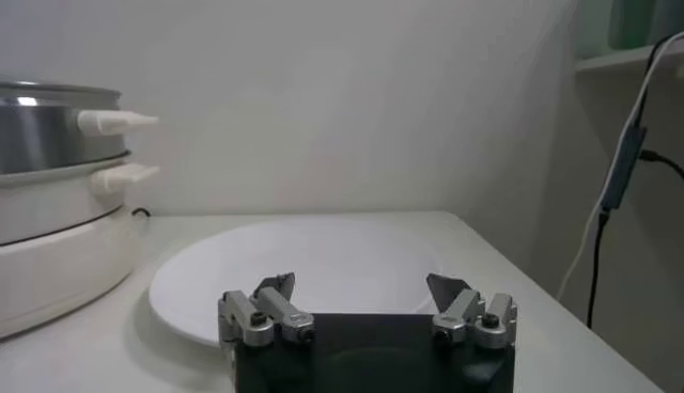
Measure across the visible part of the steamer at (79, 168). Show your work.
Actual size ≈ 21.7 cm
Edge pixels: (79, 87), (79, 307)
Size in pixels = 307 - 87 = 220 px
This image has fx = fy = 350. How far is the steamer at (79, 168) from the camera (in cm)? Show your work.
Depth = focal length × actual size / size in pixels = 350 × 21.7 / 220 = 34.5 cm
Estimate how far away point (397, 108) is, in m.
0.650
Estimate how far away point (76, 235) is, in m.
0.338
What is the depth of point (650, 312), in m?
0.779
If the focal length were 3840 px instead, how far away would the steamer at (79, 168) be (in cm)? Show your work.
Depth = focal length × actual size / size in pixels = 3840 × 21.7 / 220 = 378.8 cm
